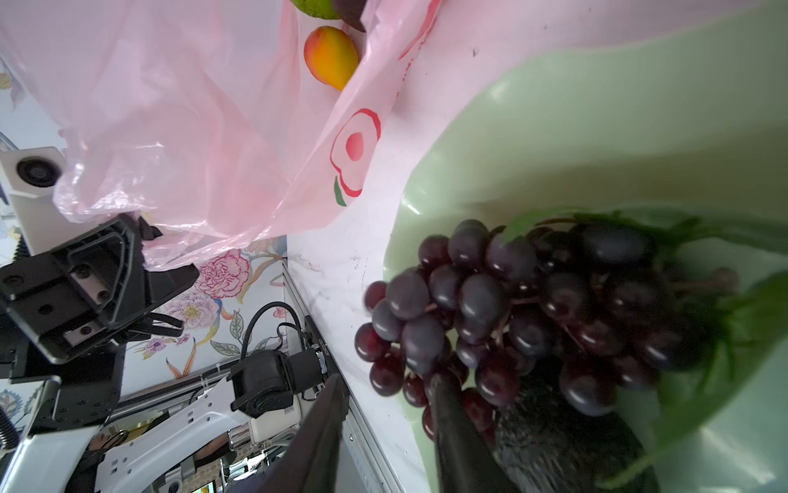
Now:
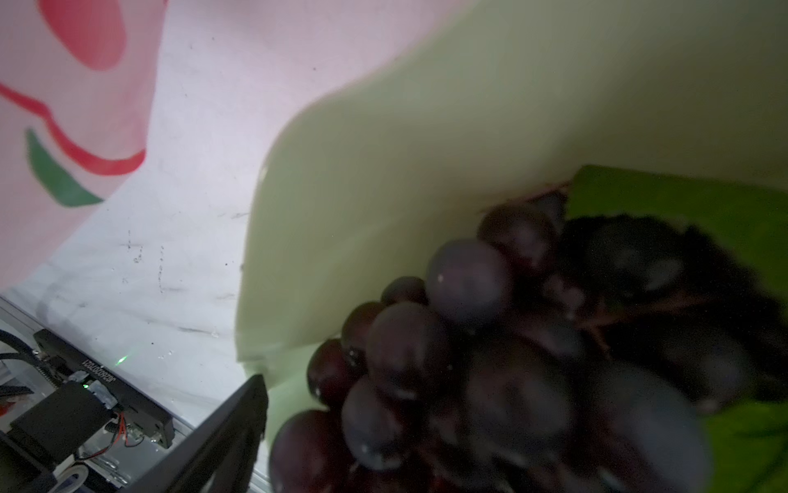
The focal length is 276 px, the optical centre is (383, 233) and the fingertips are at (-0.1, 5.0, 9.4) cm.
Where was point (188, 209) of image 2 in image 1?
[380, 234]
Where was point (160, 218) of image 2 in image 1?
[369, 240]
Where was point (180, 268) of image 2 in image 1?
[373, 271]
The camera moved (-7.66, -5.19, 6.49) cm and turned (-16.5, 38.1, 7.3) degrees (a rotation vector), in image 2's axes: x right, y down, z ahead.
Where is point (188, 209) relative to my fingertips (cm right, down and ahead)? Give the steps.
Match in image 1: (380, 234)
Lens distortion: small
Without the rotation = (380, 234) rotated by (16.5, -38.1, -7.3) degrees = (148, 153)
Parallax in y = 153 - 209 = -56 px
Pixels from centre = 153 - 233 = -80 px
Depth = (focal length * move down - pixels from centre * move ahead) / parallax = (276 * (-5.19) - (-80) * 6.49) / (-56) = (-1432.44 - (-519.2)) / (-56) = -913.24 / (-56) = 16.3 cm
Right of the camera = (x - centre x) * depth / focal length = (188 - 383) * 16.3 / 276 = -11.5 cm
Down from the camera = (y - centre y) * depth / focal length = (209 - 233) * 16.3 / 276 = -1.4 cm
From the fingertips = (right, down, depth) - fingertips = (-11.5, -1.4, 16.3) - (-0.1, 5.0, 9.4) = (-11.4, -6.4, 6.9) cm
Would closing now pinch that exact spot? no
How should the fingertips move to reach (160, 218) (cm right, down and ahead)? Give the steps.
Match in image 1: (369, 240)
Lens distortion: small
Without the rotation = (369, 240) rotated by (16.5, -38.1, -7.3) degrees = (131, 162)
Parallax in y = 162 - 218 = -56 px
Pixels from centre = 162 - 233 = -71 px
Depth = (focal length * move down - pixels from centre * move ahead) / parallax = (276 * (-5.19) - (-71) * 6.49) / (-56) = (-1432.44 - (-460.79)) / (-56) = -971.65 / (-56) = 17.4 cm
Right of the camera = (x - centre x) * depth / focal length = (160 - 383) * 17.4 / 276 = -14.1 cm
Down from the camera = (y - centre y) * depth / focal length = (218 - 233) * 17.4 / 276 = -0.9 cm
From the fingertips = (right, down, depth) - fingertips = (-14.1, -0.9, 17.4) - (-0.1, 5.0, 9.4) = (-14.0, -5.9, 8.0) cm
Would closing now pinch that exact spot? no
